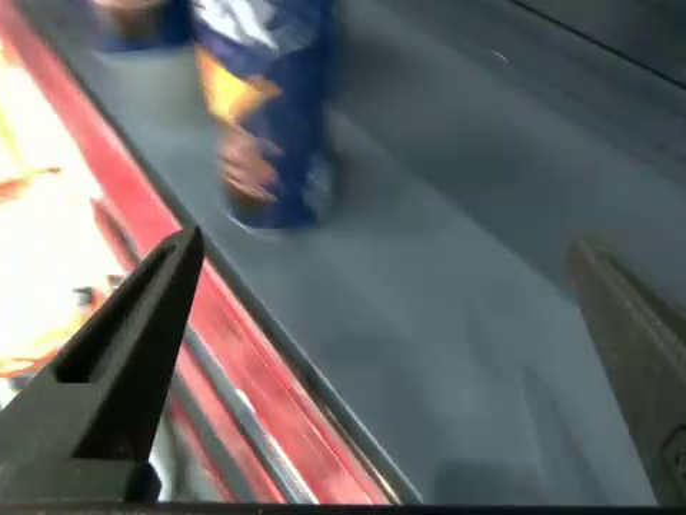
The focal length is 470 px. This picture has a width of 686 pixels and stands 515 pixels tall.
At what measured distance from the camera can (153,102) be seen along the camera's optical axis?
284 mm

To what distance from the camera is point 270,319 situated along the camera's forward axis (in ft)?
0.715

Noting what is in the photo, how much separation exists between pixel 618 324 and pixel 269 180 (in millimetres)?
166

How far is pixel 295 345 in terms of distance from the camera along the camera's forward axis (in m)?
0.213

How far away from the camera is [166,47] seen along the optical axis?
0.312 metres

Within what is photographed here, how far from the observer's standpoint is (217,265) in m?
0.232

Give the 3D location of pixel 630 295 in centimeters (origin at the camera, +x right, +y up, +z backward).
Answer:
(5.9, -0.8, -9.4)

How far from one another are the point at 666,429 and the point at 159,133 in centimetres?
27.1

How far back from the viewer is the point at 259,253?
236 mm

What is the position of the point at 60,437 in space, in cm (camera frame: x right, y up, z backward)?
(-4.0, -2.6, -6.7)

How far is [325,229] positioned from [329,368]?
0.249 ft

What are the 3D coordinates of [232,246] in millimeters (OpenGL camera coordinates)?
(-55, 5, -237)

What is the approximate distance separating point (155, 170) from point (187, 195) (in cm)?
2.6

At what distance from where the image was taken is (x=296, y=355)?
0.213m

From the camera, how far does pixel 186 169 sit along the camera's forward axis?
0.260 metres

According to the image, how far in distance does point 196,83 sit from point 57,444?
0.274 meters

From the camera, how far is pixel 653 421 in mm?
85

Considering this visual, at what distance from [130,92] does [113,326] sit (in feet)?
0.802
